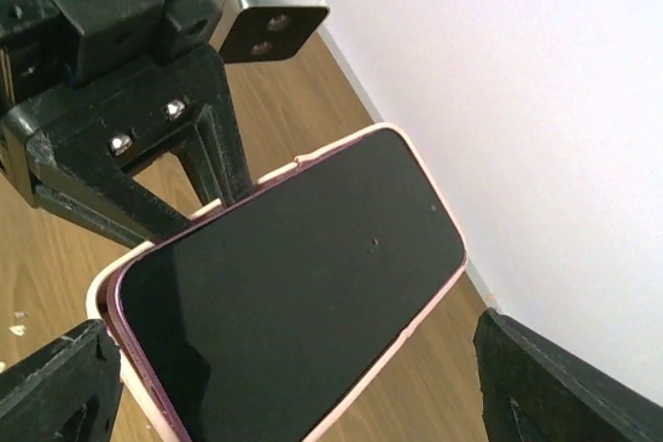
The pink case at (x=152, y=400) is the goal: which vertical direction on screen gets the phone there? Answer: down
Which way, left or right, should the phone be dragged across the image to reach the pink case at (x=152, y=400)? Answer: left
